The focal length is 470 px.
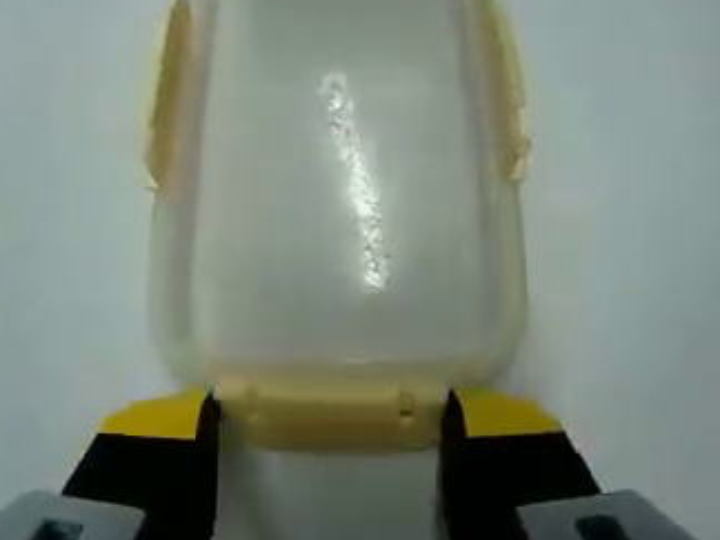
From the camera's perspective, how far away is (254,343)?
0.135 metres

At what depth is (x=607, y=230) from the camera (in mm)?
137

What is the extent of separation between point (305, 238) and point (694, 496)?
16.7 cm

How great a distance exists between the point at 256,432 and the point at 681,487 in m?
0.143

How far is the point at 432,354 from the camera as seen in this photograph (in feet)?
0.436

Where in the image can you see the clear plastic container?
(338, 158)

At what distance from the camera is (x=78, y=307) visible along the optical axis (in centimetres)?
14.4

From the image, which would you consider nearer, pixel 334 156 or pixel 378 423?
pixel 378 423

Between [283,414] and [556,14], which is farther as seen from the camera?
[556,14]

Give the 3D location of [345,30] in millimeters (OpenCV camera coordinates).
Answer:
(-5, -82, 147)

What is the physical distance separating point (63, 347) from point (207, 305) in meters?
0.062

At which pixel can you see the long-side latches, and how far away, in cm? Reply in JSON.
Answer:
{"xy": [167, 92], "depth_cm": 13.5}

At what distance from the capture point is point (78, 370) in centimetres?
14.2

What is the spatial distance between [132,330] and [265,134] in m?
0.078

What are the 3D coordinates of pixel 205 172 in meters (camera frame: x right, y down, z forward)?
(-0.049, -0.029, 0.140)

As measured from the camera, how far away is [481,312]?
13.5cm

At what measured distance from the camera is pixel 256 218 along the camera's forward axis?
0.455 ft

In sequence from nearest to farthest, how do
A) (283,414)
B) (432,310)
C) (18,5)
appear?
1. (283,414)
2. (432,310)
3. (18,5)

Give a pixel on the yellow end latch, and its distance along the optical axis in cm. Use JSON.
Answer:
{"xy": [332, 414], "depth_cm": 11.3}

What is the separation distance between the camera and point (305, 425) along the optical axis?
11.4cm
